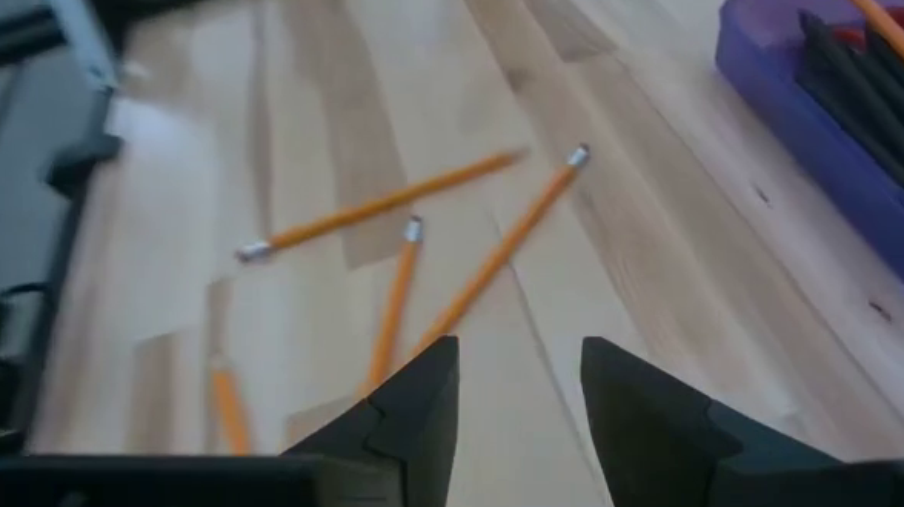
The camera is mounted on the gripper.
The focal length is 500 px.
Which way should the end effector shift to line up with the orange pencil at [343, 218], left or right? Tell me briefly.
To reach the orange pencil at [343, 218], the hand has to go left.
